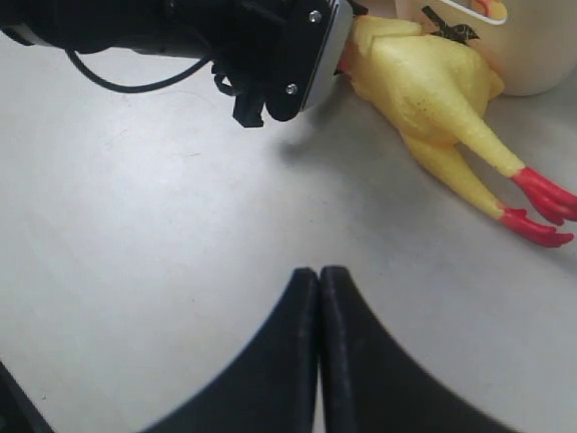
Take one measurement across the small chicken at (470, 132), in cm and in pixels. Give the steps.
Real size ~ 21.3 cm
Opposite edges: (367, 16), (568, 242)
Size in the image = sqrt((568 - 367)**2 + (242 - 16)**2) = 302 px
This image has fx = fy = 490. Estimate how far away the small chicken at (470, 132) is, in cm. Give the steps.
Distance from the camera = focal length * real size / size in the image = 490 * 21.3 / 302 = 34.6 cm
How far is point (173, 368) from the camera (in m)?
0.381
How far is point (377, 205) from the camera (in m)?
0.398
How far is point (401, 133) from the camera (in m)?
0.386
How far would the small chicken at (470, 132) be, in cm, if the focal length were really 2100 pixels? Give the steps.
Distance from the camera = focal length * real size / size in the image = 2100 * 21.3 / 302 = 148.1 cm
